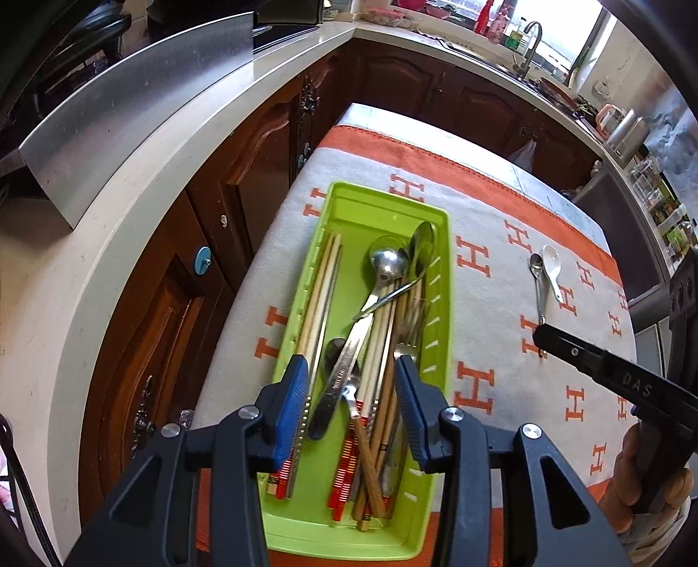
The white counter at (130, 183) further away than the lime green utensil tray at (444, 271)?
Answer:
No.
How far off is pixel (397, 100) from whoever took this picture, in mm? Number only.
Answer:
757
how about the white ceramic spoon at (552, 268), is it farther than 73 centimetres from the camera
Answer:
No.
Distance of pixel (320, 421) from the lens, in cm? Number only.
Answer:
18.1
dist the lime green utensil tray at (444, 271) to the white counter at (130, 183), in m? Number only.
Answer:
0.269
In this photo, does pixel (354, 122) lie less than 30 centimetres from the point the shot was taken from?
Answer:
No.
